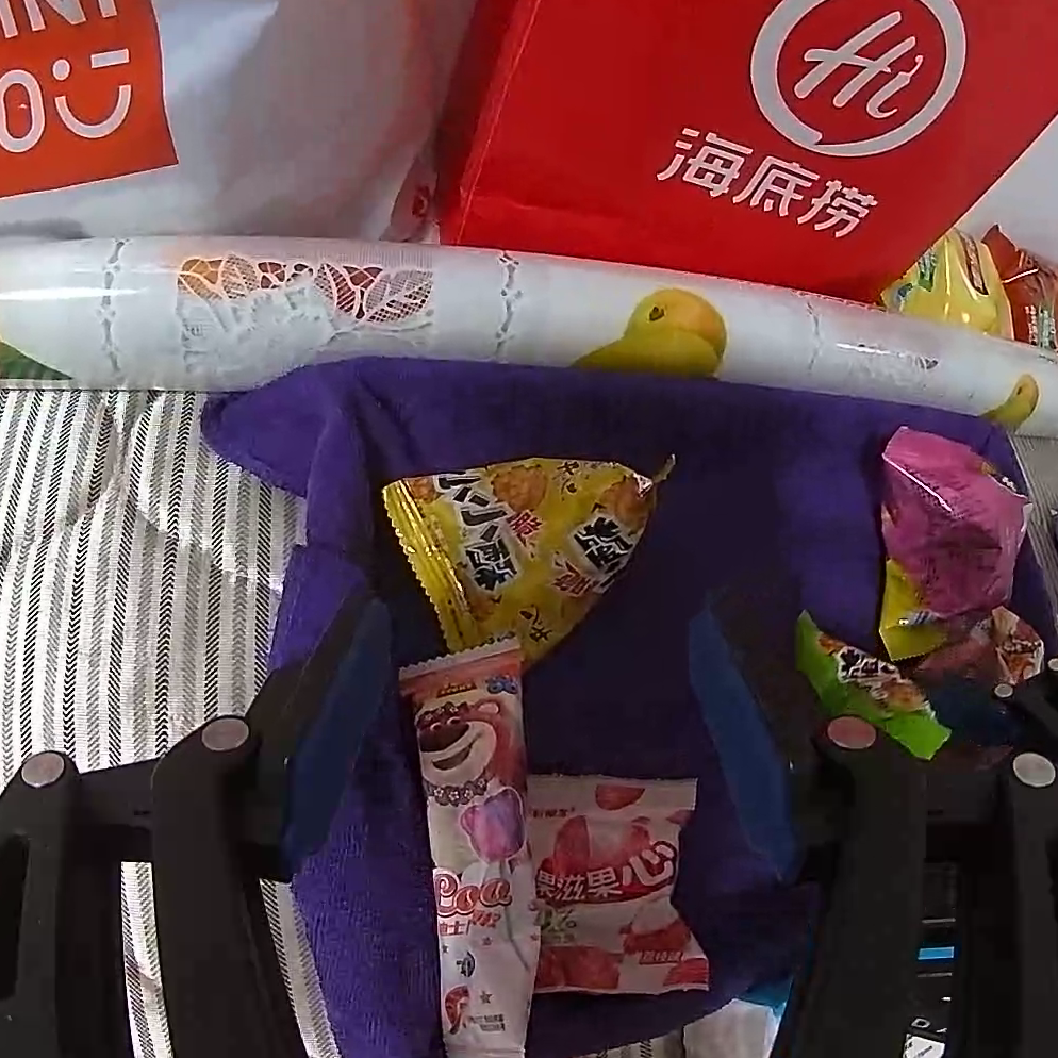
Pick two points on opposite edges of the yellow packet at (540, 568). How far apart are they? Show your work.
Actual span: about 5.7 cm
Edge pixels: (522, 458), (554, 645)
Apparent span = sqrt((554 - 522)^2 + (645 - 458)^2) = 190 px
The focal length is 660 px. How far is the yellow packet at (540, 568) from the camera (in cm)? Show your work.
Distance from the camera = focal length * actual span / apparent span = 660 * 5.7 / 190 = 19.8 cm
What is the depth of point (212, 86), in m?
0.134
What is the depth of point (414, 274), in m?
0.187
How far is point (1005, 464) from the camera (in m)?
0.284
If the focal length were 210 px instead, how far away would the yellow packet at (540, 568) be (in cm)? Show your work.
Distance from the camera = focal length * actual span / apparent span = 210 * 5.7 / 190 = 6.3 cm
